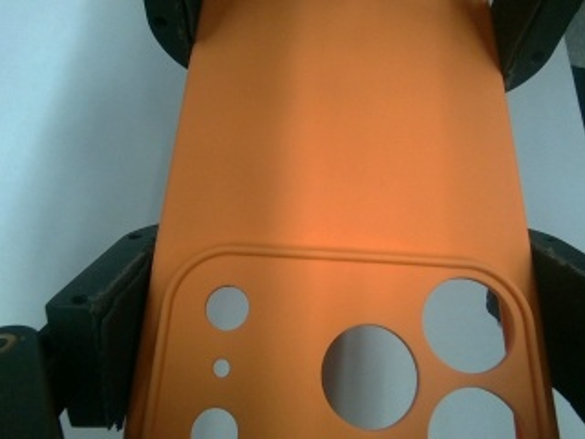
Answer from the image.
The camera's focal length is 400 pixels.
the point at (278, 83) camera distance: 8.1 centimeters
3D dist the point at (364, 132) to the point at (116, 59): 16.0 centimeters
phone case pixel: (342, 165)
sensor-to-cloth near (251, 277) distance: Not in the image
